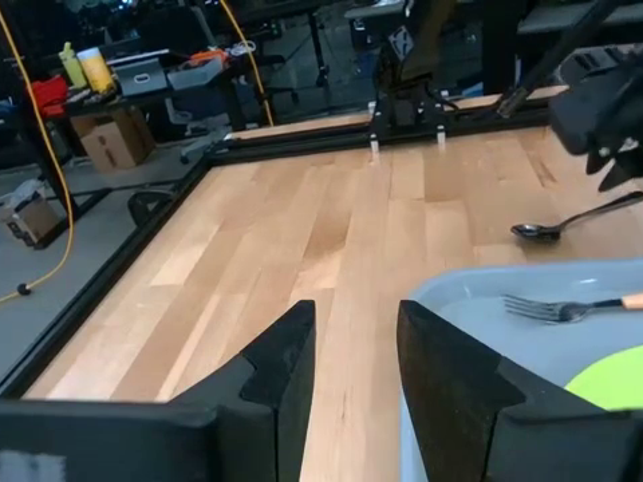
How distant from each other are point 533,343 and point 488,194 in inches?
9.96

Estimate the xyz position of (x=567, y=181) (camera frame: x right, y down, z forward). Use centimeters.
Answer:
(30.7, -7.4, 54.2)

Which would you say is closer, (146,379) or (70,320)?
(146,379)

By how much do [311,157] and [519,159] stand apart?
349 millimetres

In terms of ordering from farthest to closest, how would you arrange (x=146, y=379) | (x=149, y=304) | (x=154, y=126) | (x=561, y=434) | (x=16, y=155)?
1. (x=16, y=155)
2. (x=154, y=126)
3. (x=149, y=304)
4. (x=146, y=379)
5. (x=561, y=434)

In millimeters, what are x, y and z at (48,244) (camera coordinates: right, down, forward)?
(-1858, 23, 2912)

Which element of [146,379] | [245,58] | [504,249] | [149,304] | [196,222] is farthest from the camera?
[245,58]

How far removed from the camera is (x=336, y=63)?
12.931 ft

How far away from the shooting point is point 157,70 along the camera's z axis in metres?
2.094

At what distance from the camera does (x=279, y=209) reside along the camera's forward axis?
2.110 feet

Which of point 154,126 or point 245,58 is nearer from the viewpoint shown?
point 245,58

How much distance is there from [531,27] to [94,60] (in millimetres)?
2247

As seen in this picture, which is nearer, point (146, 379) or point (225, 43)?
point (146, 379)

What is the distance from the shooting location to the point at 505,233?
0.479 m

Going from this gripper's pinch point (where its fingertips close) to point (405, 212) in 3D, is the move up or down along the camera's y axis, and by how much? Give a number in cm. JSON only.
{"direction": "up", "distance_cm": 5.7}

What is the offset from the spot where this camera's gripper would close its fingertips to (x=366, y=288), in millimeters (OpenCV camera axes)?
(38, 29, 343)

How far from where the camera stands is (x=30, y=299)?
2.328m

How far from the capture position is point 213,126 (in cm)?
350.3

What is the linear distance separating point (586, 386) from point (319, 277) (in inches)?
10.69

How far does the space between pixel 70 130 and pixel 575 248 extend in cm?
456.9

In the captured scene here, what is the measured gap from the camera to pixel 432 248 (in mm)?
484

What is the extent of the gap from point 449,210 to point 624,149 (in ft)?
0.659

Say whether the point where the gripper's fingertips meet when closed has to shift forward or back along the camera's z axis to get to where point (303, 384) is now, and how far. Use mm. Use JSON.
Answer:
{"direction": "back", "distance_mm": 28}

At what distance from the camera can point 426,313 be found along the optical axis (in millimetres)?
97

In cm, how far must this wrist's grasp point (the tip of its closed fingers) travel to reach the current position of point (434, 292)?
30.2

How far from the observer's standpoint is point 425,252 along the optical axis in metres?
0.482

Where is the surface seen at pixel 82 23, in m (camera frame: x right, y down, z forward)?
(-1.670, -1.521, 2.992)
